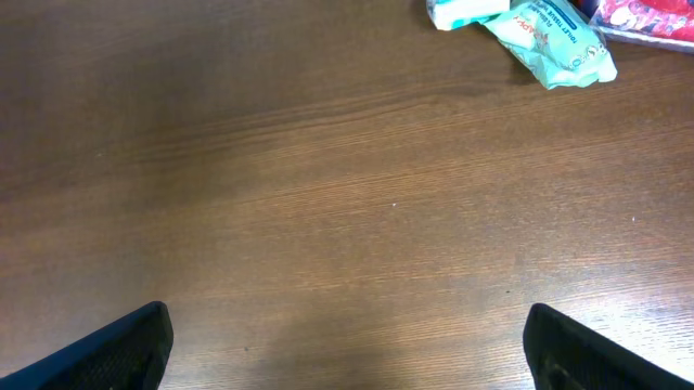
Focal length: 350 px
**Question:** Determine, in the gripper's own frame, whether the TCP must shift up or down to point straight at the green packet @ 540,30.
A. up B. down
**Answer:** A

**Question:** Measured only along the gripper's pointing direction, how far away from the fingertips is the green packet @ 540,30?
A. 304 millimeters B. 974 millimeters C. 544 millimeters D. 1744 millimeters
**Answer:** A

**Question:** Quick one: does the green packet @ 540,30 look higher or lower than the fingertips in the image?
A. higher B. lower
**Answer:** A

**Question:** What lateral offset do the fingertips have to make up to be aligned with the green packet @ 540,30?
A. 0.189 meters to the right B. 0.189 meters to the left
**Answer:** A

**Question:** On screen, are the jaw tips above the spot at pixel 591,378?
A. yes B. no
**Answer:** A

